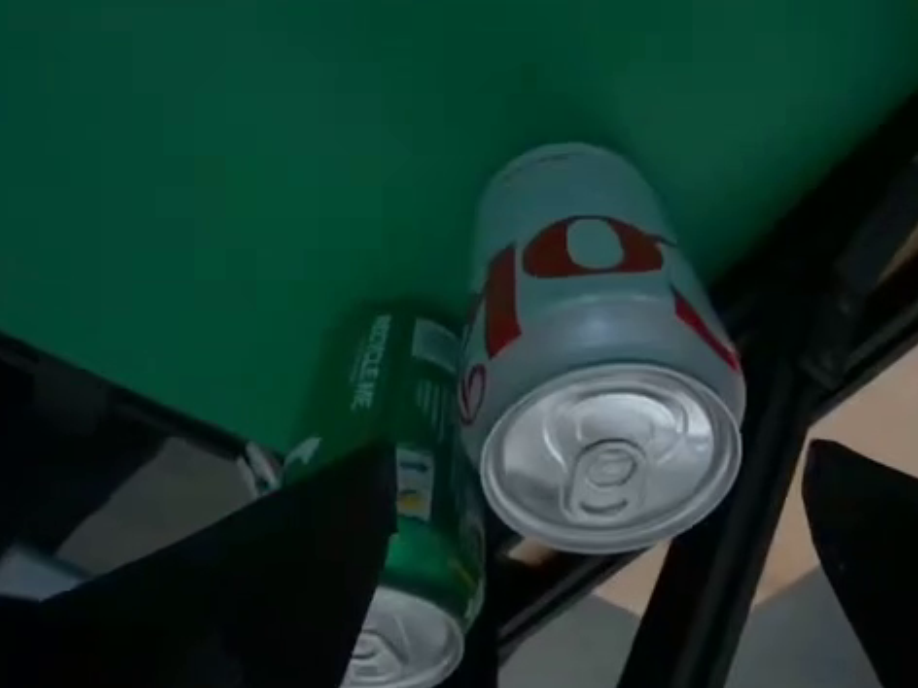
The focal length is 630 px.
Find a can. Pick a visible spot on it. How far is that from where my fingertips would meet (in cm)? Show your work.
Where the fingertips would meet: pixel (602, 459), depth ≈ 10.9 cm
Can: pixel (600, 370), depth ≈ 12.6 cm
Ahead = object depth − fingertip depth = 12.6 − 10.9 = 1.7 cm
Right of the fingertips ≈ 0.1 cm
Down from the fingertips ≈ -1.5 cm
Distance = √(ahead² + right² + down²) = √(1.7² + 0.1² + (-1.5)²) = 2.3 cm
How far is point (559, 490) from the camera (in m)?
0.142
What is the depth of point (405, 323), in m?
0.233
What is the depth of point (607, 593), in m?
0.364
